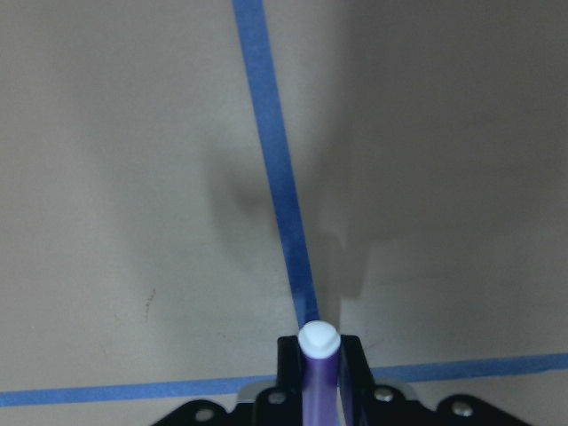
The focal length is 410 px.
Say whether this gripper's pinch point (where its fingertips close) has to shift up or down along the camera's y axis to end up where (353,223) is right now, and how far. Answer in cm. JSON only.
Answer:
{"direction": "up", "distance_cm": 5.4}

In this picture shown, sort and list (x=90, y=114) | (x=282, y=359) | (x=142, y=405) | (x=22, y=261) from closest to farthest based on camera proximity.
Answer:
(x=282, y=359)
(x=90, y=114)
(x=22, y=261)
(x=142, y=405)

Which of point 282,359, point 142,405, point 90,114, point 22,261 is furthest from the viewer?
point 142,405

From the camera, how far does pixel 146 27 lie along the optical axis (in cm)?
14.3

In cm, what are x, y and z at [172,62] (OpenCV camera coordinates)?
(-4.1, -5.4, 14.7)

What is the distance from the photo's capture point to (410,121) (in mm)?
147

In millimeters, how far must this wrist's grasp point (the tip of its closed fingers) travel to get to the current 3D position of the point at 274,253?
46

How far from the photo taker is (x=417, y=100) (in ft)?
0.47

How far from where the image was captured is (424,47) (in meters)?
0.14

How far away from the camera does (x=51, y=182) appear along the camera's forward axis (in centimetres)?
16.8

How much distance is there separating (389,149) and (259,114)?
0.162 ft

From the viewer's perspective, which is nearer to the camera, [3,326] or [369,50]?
[369,50]

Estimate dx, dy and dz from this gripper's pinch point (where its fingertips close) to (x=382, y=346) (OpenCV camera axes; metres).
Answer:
(0.030, 0.001, 0.023)

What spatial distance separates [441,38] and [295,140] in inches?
2.34

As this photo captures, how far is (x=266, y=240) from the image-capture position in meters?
0.17

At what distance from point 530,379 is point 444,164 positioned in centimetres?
11.0

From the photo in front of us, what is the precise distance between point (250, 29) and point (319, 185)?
0.06 meters

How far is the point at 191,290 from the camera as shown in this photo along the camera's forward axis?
182 mm

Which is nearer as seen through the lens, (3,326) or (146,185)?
(146,185)

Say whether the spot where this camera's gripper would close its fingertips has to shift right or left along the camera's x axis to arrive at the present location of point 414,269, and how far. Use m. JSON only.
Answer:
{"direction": "right", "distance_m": 0.040}

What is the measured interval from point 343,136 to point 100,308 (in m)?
0.13

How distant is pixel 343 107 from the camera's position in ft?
0.48

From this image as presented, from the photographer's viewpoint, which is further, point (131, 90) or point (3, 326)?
point (3, 326)

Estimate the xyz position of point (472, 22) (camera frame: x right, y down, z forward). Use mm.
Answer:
(61, -63, 134)

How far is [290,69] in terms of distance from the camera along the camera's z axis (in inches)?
5.68

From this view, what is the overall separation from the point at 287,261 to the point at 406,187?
5.7 cm

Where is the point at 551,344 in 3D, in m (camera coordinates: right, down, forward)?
(0.114, 0.056, 0.176)
